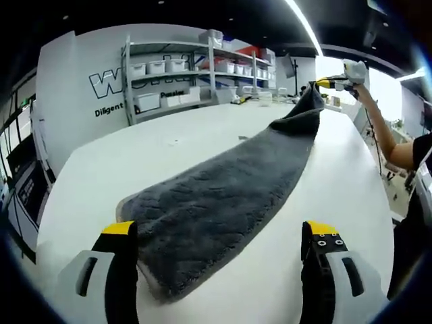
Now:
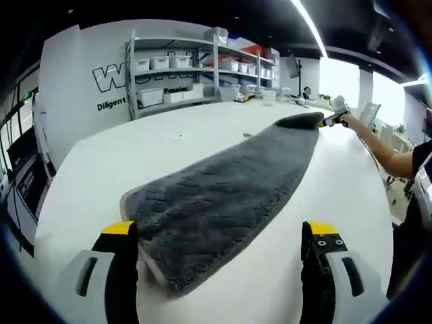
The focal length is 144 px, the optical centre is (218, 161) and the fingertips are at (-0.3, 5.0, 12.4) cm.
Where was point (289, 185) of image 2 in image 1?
[284, 188]
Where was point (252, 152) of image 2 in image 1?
[247, 156]
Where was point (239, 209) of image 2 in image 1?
[233, 214]
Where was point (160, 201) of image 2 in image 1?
[154, 208]
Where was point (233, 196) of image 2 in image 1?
[226, 201]
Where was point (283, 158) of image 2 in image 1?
[278, 160]
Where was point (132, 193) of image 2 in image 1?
[127, 200]
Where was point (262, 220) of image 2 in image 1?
[255, 225]
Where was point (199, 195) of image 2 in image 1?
[193, 201]
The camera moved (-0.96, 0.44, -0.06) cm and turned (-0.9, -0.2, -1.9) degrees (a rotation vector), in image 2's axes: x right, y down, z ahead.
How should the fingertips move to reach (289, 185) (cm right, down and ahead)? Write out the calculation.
Same point in image 1: (284, 188)
Lens distortion: small
Without the rotation = (284, 188) rotated by (0.9, 0.2, 1.9) degrees = (284, 188)
Parallax in x = 284 - 289 = -5 px, too small to triangulate
Depth ≈ 20.2 cm
Right of the camera ≈ 11.1 cm
Down from the camera ≈ 3.7 cm
From the fingertips = (right, down, depth) - fingertips = (11.1, 3.7, 20.2) - (-0.3, 5.0, 12.4) = (11.4, -1.3, 7.8) cm
Between the fingers? no
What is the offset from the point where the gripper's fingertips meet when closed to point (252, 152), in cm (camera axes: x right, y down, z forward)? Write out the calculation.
Same point in image 1: (247, 156)
Lens distortion: small
Without the rotation = (247, 156) rotated by (0.9, 0.2, 1.9) degrees = (248, 155)
Parallax in x = 248 - 252 = -4 px, too small to triangulate
Depth ≈ 30.0 cm
Right of the camera = (x - centre x) * depth / focal length = (252 - 218) * 30.0 / 144 = 7.1 cm
Down from the camera = (y - centre y) * depth / focal length = (152 - 161) * 30.0 / 144 = -1.9 cm
From the fingertips = (right, down, depth) - fingertips = (7.1, -1.9, 30.0) - (-0.3, 5.0, 12.4) = (7.4, -6.9, 17.6) cm
Between the fingers? no
